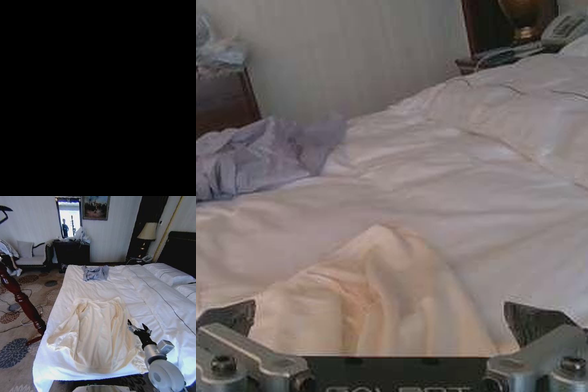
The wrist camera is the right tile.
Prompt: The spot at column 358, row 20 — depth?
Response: I'd say 354.6 cm.

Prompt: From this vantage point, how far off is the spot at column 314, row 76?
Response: 356.8 cm or so.

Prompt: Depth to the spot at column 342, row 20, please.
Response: 351.7 cm from the camera.

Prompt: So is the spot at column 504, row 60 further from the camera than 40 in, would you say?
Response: yes

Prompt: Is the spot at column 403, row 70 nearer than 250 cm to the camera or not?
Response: no

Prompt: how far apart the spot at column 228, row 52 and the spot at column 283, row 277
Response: Close to 252.9 cm.

